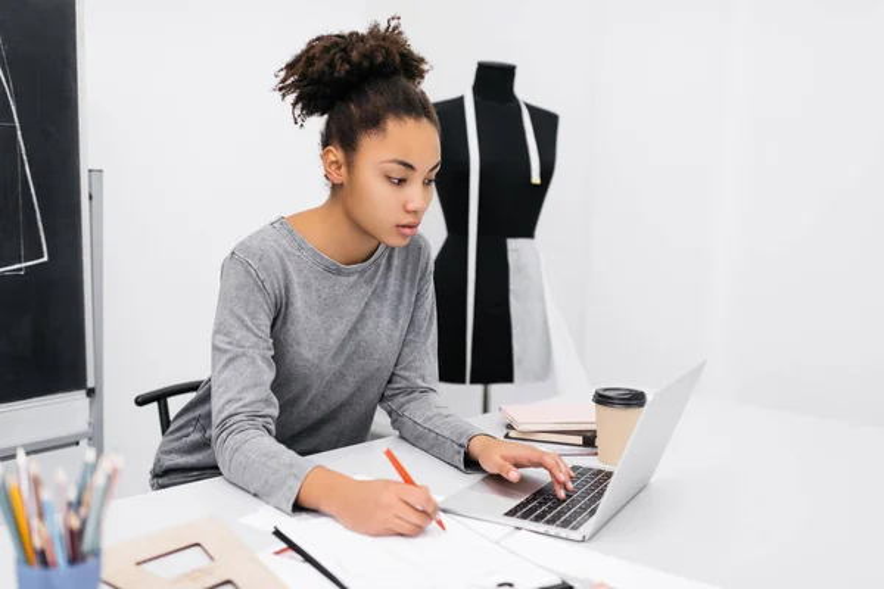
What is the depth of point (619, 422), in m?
1.136
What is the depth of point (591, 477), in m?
0.955
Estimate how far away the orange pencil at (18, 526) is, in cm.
51.6
